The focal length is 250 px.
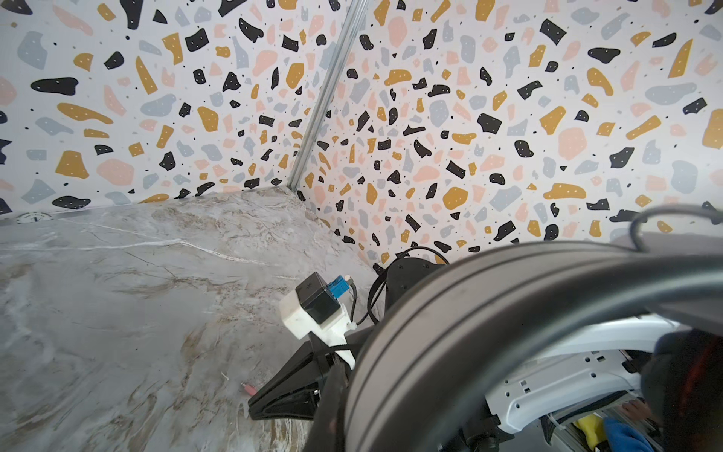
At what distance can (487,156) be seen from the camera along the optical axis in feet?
2.129

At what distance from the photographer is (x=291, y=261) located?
0.651 metres

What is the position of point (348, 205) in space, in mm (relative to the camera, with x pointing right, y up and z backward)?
(-29, 104, -870)

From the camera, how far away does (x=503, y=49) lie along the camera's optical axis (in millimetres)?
586

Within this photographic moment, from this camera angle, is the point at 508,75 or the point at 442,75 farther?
the point at 442,75

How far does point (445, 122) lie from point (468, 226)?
0.270 metres

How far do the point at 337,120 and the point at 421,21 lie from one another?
1.066 ft

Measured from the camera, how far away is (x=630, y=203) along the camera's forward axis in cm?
53.8

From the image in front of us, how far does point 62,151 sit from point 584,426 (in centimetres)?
135.2

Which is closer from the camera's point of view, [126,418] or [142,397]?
[126,418]

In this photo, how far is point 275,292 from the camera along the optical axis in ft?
1.835

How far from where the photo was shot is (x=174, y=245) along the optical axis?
1.713 ft

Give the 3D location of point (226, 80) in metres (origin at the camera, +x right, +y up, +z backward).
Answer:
(-0.287, 0.326, -0.560)

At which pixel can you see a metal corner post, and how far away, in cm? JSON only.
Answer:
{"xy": [321, 101], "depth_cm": 80.0}

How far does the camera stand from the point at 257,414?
0.252 metres

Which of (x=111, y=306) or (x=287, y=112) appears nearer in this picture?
(x=111, y=306)

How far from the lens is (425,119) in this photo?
696 millimetres

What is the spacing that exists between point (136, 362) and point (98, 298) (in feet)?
0.400
